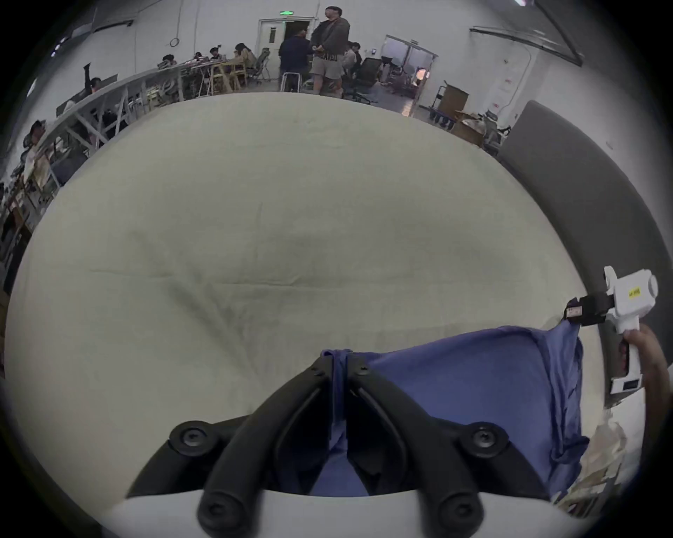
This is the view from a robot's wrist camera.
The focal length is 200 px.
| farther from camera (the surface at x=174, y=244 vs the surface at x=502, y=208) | the surface at x=502, y=208 |
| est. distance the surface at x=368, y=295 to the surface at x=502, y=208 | 50.1 cm |
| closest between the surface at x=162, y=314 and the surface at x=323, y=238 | the surface at x=162, y=314 |
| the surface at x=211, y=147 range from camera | 28.4 cm |
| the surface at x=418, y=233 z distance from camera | 24.7 cm |
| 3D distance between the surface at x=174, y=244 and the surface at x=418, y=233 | 29.6 cm |
